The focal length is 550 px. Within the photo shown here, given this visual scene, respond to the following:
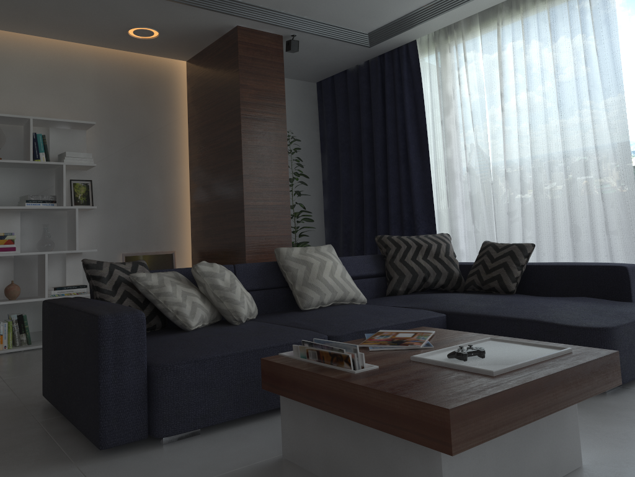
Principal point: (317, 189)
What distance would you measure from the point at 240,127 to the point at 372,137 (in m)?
1.68

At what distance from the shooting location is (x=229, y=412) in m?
2.16

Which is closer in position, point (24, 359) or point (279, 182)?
point (24, 359)

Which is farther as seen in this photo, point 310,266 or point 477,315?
point 310,266

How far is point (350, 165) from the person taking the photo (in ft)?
19.5

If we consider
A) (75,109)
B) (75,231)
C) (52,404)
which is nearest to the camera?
(52,404)

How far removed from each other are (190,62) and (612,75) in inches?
144

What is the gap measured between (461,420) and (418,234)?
12.8ft

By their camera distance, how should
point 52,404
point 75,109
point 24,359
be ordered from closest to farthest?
point 52,404 < point 24,359 < point 75,109

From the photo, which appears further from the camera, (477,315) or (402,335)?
(477,315)

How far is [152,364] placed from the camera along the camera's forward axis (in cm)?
207

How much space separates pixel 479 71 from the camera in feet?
15.3

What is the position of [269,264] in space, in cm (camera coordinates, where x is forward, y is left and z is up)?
(343, 30, -47)

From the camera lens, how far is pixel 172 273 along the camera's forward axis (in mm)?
2870

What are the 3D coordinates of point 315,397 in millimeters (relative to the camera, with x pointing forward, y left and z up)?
(1594, 6, -603)

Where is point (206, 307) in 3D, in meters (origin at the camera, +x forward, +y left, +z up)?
(2.76, 0.56, -0.60)

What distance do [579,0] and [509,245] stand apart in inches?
73.6

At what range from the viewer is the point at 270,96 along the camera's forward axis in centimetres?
472

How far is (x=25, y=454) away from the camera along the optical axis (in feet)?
6.56

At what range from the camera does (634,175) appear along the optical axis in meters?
3.78

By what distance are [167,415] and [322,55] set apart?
13.5ft

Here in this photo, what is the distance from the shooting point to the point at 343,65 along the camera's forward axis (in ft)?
19.0

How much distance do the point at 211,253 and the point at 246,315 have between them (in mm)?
2162
